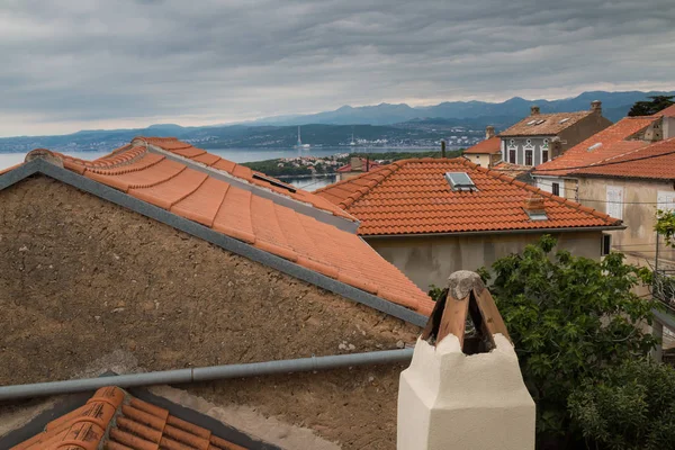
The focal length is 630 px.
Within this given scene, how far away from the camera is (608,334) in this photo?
11.1 m

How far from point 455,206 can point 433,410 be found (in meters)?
13.5

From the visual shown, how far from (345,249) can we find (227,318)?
14.6 ft

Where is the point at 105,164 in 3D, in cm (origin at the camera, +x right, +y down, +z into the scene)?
(-307, -79, 830)

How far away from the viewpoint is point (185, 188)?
869 cm

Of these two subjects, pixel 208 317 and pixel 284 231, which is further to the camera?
pixel 284 231

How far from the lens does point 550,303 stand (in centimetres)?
1189

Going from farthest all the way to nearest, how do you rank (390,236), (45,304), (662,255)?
(662,255), (390,236), (45,304)

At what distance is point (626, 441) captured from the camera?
9.71 metres

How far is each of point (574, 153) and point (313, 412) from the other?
41.0m

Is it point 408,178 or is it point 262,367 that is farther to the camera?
point 408,178

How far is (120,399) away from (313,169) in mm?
57461

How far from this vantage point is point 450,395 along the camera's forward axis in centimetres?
308

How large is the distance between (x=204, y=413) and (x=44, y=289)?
1793 mm

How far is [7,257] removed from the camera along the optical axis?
5441 mm

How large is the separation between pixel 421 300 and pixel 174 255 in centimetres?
296

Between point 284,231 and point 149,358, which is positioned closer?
point 149,358

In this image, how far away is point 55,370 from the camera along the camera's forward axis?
5.52 m

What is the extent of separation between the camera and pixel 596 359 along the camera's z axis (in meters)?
11.2

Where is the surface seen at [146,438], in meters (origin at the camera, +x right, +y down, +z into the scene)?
(-1.56, 1.74, 5.13)

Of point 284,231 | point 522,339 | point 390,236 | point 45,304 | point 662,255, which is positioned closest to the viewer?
point 45,304

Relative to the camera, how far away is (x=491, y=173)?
1809 cm

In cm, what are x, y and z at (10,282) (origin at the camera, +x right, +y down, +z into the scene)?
(-284, 50, 545)
